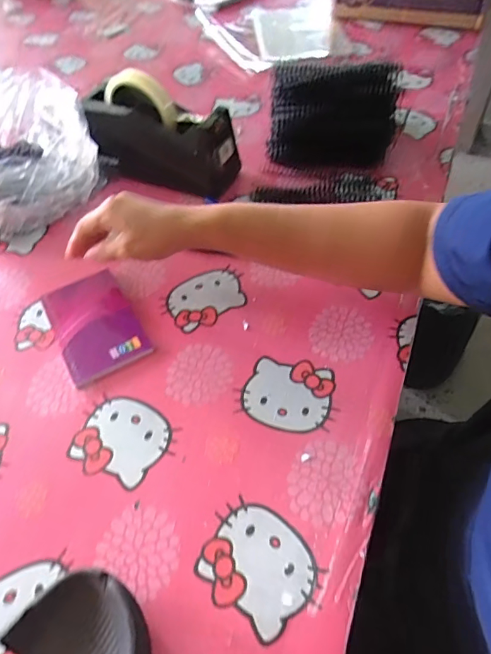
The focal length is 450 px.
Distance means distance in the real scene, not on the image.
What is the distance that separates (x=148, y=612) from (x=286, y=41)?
1.052m

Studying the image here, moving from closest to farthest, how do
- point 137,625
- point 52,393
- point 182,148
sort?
point 137,625 < point 52,393 < point 182,148

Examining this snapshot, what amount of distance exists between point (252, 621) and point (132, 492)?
0.131 m

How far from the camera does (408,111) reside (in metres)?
0.692

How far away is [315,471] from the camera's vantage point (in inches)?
14.40

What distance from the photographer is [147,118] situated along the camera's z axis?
560mm

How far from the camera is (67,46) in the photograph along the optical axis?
3.329 feet

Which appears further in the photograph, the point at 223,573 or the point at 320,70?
the point at 320,70

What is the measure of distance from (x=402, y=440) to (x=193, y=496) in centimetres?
24.0

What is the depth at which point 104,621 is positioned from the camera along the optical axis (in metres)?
0.295

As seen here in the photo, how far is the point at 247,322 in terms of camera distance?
464 mm

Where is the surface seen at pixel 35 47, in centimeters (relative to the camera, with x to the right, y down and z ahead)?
(-44.3, -59.0, 96.6)

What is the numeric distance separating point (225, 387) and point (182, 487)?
0.097 meters

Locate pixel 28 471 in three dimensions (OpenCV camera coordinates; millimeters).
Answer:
(-182, 121, 378)

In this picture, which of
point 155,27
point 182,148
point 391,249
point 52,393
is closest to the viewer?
point 391,249

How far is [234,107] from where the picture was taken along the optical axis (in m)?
0.729

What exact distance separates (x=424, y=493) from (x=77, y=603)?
304 mm

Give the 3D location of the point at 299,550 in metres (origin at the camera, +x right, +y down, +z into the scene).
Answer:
(0.040, 0.165, 0.330)

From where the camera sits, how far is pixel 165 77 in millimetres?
808

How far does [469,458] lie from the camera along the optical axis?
431mm

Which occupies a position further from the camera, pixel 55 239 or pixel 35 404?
pixel 55 239

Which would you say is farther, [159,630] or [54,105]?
[54,105]

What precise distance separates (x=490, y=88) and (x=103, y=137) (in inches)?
82.12
